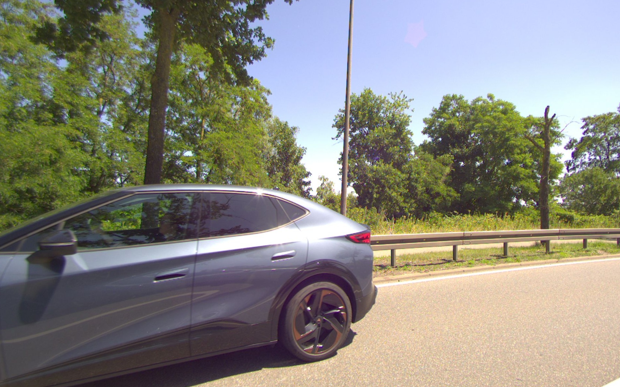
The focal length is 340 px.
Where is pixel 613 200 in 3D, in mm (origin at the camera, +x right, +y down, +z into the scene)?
(27549, 614, 30326)

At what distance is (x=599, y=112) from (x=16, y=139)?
53.2 metres

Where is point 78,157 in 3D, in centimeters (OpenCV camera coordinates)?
(-979, -148, 1491)

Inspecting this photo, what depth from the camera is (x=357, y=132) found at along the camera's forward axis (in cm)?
2528

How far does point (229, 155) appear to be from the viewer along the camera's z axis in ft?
58.9

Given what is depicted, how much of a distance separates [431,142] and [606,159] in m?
22.5

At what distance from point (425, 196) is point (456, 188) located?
434 cm

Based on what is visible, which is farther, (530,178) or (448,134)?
(448,134)

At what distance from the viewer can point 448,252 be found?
9253 mm

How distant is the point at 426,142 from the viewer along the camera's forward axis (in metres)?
33.9

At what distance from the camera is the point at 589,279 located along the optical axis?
6.43 m

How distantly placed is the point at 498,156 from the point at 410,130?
8.19m

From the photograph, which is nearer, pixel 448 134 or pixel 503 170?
pixel 503 170

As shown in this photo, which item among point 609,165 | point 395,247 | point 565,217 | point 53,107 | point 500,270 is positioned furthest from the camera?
point 609,165

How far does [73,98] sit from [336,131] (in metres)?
17.5

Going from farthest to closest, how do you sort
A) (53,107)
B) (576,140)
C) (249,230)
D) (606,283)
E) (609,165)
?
(576,140)
(609,165)
(53,107)
(606,283)
(249,230)

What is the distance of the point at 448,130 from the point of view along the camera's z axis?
1197 inches

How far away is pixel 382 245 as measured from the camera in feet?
11.8

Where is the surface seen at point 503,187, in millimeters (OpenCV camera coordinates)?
(15540, -479, 27141)

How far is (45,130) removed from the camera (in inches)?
545

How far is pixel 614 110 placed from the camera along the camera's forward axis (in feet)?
122

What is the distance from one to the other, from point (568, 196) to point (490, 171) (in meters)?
13.3

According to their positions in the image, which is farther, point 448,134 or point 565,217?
point 448,134
